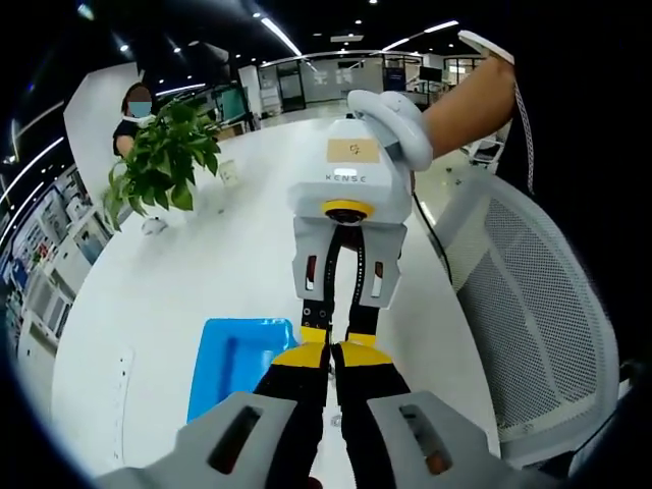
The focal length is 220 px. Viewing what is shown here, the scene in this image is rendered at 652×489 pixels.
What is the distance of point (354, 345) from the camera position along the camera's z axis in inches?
4.33

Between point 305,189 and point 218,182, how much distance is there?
0.762 metres

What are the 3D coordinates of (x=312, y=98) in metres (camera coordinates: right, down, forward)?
(-0.480, -3.862, 4.688)

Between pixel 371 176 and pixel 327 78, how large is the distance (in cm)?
596.6

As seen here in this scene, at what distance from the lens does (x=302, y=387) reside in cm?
6.5

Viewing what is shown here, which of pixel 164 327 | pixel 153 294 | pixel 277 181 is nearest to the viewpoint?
pixel 164 327

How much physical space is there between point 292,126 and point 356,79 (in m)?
4.657

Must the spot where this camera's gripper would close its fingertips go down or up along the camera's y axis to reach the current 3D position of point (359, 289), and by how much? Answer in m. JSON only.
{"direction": "up", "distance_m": 0.026}

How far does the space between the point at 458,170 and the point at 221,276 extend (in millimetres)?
2650

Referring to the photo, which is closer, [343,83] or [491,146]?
[491,146]

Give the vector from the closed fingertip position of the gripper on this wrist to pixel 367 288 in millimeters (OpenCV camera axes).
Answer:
(24, -27, 40)

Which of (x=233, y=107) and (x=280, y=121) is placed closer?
(x=233, y=107)

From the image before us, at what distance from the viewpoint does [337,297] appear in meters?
0.310

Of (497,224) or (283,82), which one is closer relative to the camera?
(497,224)

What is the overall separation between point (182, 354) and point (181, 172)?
398mm

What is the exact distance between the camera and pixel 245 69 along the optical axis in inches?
150.61

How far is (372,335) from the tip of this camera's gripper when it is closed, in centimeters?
4.5

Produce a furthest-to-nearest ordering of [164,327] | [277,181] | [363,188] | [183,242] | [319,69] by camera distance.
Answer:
[319,69]
[277,181]
[183,242]
[164,327]
[363,188]

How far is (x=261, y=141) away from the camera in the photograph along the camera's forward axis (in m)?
1.093

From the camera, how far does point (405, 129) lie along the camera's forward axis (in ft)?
0.313

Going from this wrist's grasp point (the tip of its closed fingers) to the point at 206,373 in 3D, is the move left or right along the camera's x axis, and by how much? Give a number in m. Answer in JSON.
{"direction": "left", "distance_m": 0.155}

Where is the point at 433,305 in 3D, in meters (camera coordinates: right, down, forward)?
(0.149, 0.086, 0.279)

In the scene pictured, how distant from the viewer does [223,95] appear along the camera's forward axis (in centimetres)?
119.4

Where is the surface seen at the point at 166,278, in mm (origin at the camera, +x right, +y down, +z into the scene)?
(-366, 74, 375)

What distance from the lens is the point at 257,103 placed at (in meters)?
4.553

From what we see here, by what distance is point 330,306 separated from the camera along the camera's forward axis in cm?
16.0

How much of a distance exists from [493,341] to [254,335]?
35.1 centimetres
